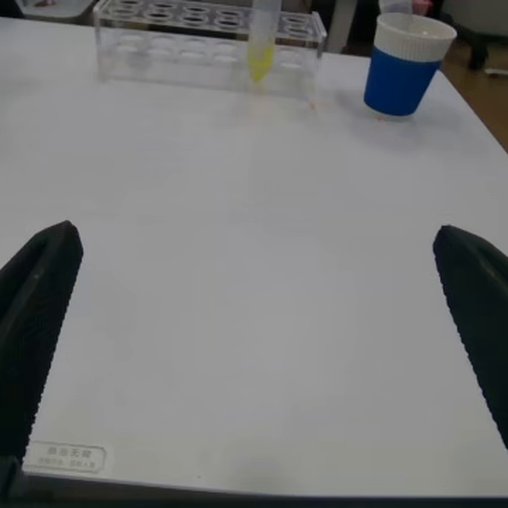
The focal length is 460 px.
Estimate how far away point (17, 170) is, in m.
0.372
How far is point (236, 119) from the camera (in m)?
0.469
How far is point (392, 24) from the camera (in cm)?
47.5
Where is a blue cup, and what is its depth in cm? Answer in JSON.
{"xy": [414, 40], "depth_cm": 43.4}
